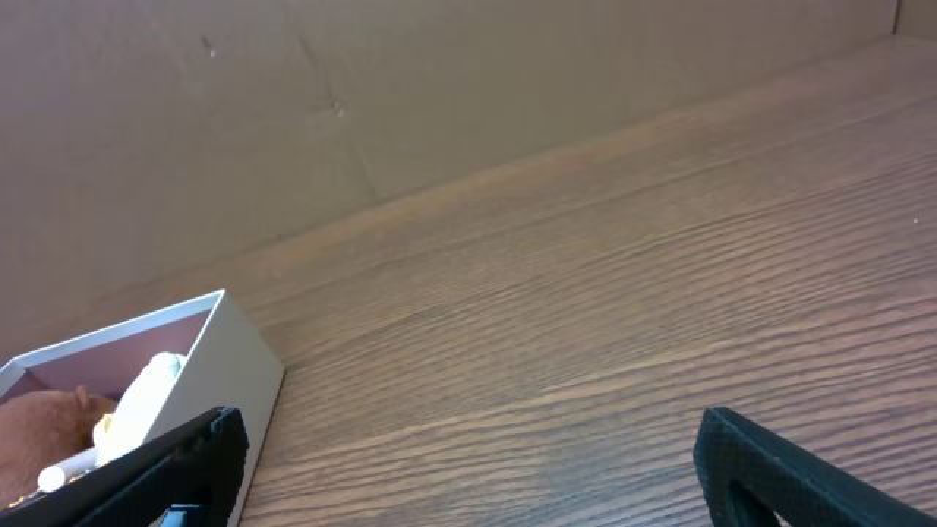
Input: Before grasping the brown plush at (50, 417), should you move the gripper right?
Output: No.
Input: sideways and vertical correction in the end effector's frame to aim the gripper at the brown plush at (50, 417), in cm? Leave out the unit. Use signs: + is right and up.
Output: (-29.1, -16.5)
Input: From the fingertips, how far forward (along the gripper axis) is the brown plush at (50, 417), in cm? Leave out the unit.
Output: 18.0
